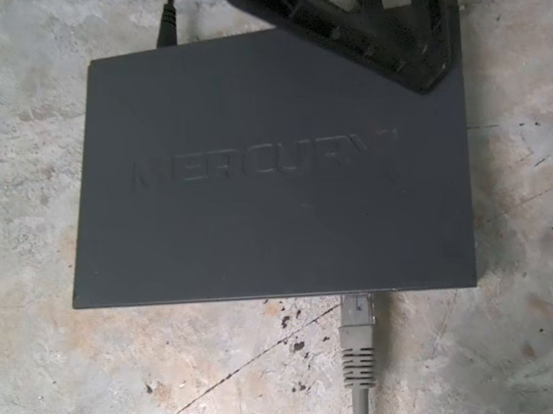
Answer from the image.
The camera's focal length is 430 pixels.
Operator: I wonder if point column 226, row 353 is further away from the camera than point column 523, row 291. Yes or no?
Robot: Yes.
Operator: distance point column 443, row 112 and point column 291, row 306
Tell me briefly.
Robot: Around 3.7 inches.
Operator: Camera-to-point column 365, row 53 range? Tell me briefly.
Robot: Approximately 5.4 inches.
